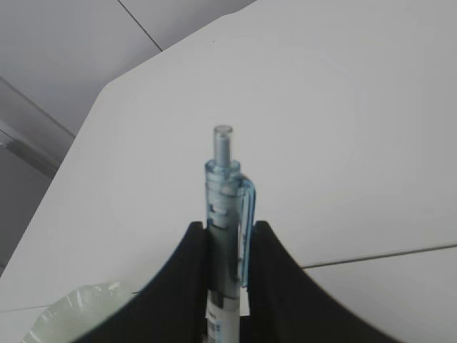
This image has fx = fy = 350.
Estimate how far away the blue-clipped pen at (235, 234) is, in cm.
10.8
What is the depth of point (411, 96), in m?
0.351
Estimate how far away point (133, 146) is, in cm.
64.5
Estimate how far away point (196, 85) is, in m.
0.650
